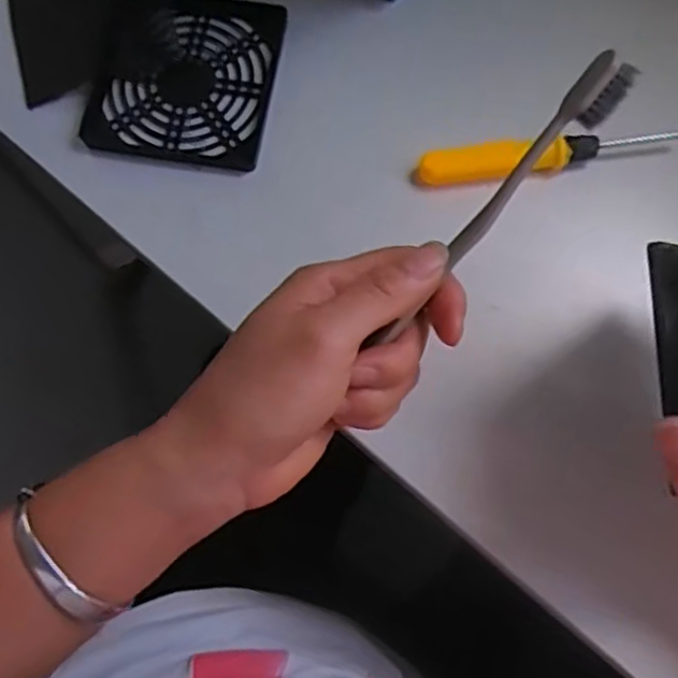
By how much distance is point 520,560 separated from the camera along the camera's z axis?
362mm

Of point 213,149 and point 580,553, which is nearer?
point 580,553

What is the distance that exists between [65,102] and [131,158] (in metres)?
0.046

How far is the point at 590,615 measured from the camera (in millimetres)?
350

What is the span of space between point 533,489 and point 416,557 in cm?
31.0

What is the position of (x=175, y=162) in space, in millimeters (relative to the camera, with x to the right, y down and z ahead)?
(-89, -96, 408)

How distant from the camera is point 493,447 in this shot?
373 mm

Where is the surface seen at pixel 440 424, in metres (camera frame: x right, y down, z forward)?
(0.051, 0.043, 0.375)

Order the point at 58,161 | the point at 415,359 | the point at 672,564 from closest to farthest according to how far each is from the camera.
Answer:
the point at 415,359, the point at 672,564, the point at 58,161

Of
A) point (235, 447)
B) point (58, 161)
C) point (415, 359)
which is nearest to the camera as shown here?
point (235, 447)

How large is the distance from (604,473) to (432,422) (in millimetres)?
85

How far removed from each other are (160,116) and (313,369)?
0.718 ft

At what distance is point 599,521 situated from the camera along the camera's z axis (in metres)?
0.358

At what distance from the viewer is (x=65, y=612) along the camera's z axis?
27.9 cm

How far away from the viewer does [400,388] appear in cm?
29.4

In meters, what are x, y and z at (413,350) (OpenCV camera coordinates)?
(0.029, 0.005, 0.290)

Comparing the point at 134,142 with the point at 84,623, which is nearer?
the point at 84,623

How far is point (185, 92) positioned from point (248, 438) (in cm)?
24.0

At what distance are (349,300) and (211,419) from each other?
0.066 metres

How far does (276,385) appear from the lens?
0.259 m

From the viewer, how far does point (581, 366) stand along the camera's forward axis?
368 mm

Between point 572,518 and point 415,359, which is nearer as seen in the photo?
point 415,359

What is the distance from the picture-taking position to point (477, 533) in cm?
36.8
